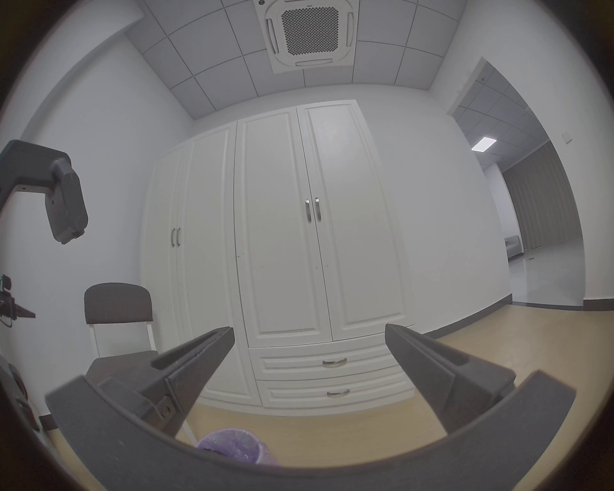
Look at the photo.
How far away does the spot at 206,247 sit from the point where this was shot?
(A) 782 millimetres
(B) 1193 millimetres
(A) 782 millimetres
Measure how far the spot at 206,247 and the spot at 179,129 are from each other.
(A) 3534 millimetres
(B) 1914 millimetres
(B) 1914 millimetres
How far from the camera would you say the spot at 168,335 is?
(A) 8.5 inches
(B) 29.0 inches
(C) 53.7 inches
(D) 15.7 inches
(B) 29.0 inches
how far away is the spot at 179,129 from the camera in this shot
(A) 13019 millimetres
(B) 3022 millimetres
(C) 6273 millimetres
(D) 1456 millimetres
(D) 1456 millimetres
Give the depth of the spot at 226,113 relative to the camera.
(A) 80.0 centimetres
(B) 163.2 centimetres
(B) 163.2 centimetres
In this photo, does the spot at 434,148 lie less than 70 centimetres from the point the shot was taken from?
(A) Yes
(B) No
(B) No
